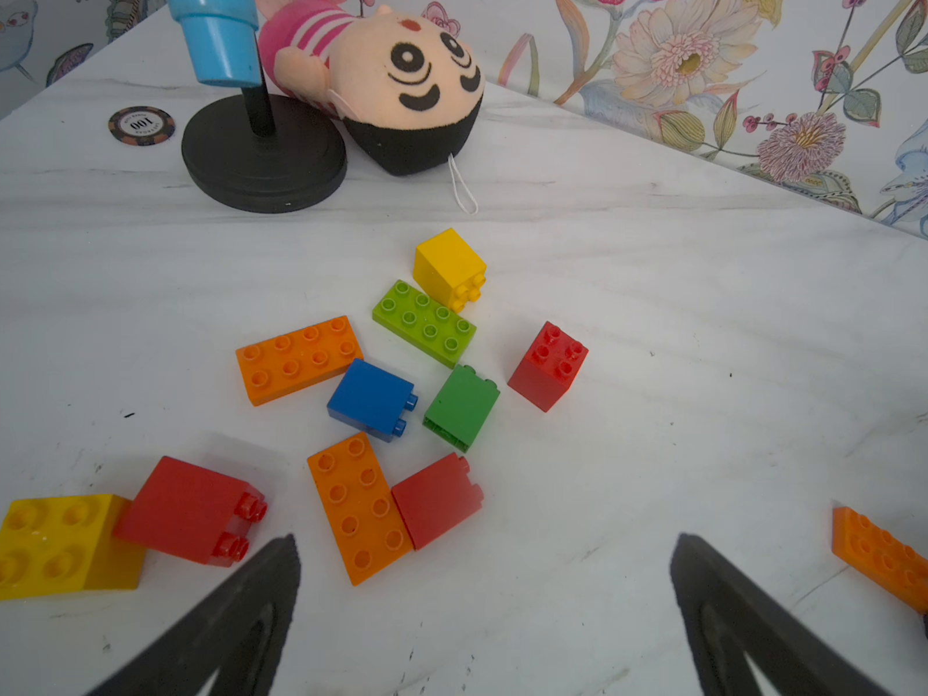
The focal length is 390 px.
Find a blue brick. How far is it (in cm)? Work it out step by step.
Pixel: (373, 398)
Endpoints: (339, 385), (401, 414)
Size in pixels = √((401 − 339)² + (414 − 385)²) = 68 px
True size ≈ 3.8 cm
Depth = focal length × true size / size in pixels = 390 × 3.8 / 68 = 21.8 cm
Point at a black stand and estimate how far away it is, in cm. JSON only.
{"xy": [263, 157], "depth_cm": 28.1}
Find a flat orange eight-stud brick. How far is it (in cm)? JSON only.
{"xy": [356, 505], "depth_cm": 19.8}
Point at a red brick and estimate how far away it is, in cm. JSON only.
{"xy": [438, 508], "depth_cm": 20.1}
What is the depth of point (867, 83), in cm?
41.1
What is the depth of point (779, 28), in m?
0.39
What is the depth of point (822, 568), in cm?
25.0
